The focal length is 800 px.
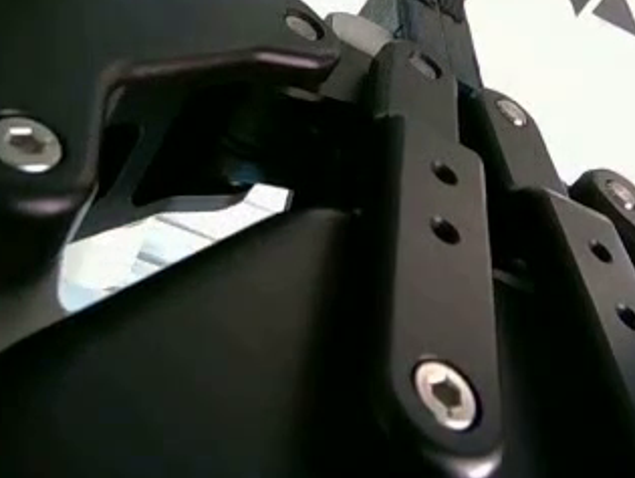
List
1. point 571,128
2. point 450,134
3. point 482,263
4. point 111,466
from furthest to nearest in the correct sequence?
point 571,128 → point 450,134 → point 482,263 → point 111,466

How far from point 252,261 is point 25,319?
0.074 feet

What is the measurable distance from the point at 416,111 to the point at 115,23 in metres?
0.04

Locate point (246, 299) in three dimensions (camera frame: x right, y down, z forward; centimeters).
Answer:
(-0.7, 0.6, 8.0)

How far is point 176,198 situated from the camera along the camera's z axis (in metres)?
0.11

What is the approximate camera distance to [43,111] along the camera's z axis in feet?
0.26

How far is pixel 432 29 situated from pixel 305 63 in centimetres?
4.3

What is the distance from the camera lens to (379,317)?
75 millimetres

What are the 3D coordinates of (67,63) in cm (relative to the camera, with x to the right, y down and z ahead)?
(-2.7, -1.9, 8.7)

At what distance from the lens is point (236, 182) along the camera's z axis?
0.373 feet

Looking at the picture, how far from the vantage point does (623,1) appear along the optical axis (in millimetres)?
353

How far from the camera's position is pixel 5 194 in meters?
0.07

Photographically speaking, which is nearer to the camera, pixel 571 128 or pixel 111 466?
pixel 111 466

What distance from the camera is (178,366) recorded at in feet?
0.23

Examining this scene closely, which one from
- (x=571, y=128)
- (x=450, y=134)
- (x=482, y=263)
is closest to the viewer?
(x=482, y=263)

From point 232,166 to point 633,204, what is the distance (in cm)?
6.5

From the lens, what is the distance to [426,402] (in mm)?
69

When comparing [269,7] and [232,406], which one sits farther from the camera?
[269,7]

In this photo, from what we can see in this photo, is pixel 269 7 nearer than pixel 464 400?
No

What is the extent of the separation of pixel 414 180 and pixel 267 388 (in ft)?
0.11

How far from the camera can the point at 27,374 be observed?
0.06 m

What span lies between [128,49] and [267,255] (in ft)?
0.10

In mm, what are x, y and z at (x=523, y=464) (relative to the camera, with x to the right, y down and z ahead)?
(20, 22, 79)
